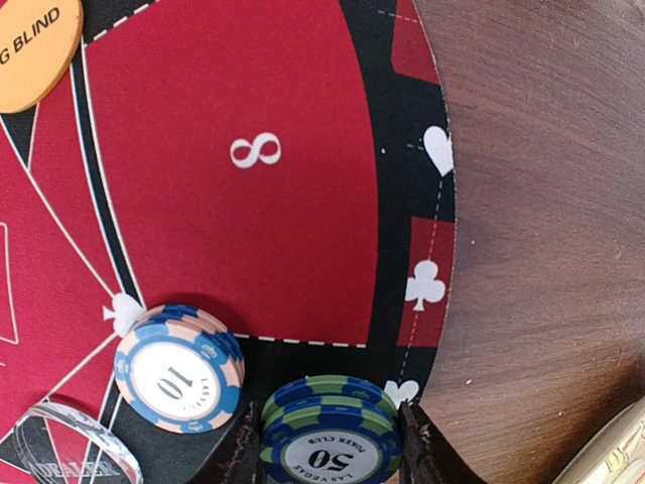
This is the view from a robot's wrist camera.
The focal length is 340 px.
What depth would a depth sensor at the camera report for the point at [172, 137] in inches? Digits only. 3.4
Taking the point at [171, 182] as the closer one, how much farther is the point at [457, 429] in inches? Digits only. 1.3
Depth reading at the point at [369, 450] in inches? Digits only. 2.9
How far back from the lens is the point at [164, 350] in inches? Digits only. 3.4
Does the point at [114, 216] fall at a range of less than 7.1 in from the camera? Yes
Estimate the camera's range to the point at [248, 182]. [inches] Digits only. 3.6
